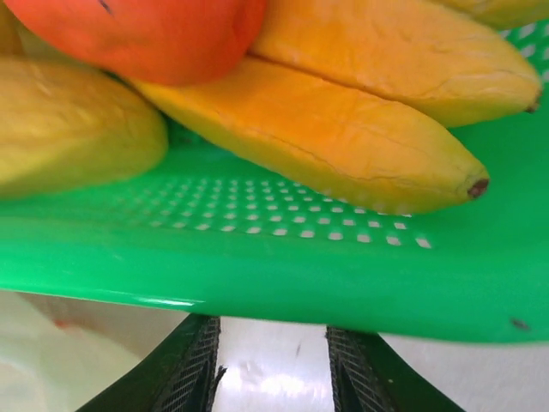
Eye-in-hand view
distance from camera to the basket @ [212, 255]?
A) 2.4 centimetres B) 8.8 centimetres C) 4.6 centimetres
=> B
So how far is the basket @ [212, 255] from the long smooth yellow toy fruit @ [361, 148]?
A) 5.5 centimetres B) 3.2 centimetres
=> A
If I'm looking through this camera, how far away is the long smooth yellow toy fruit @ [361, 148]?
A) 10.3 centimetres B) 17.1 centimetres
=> A
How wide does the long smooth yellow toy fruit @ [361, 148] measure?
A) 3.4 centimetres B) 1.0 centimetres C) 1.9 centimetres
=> A
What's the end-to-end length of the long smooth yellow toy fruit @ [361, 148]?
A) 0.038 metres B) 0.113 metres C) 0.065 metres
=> B
